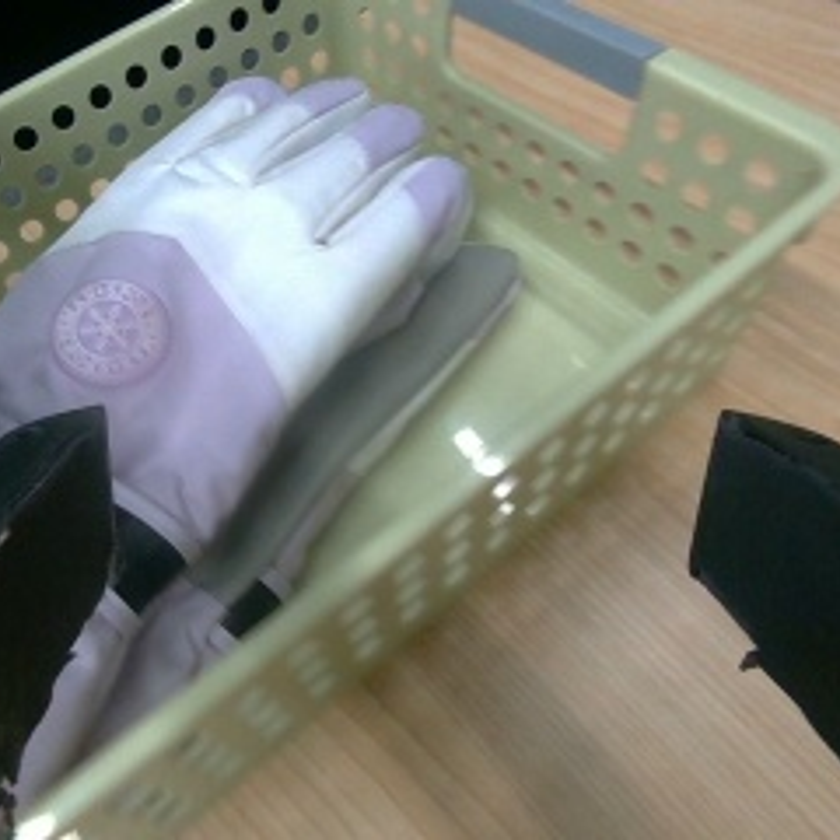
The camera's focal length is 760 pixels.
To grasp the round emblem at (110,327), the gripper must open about 28 mm.
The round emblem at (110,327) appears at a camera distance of 194 mm.
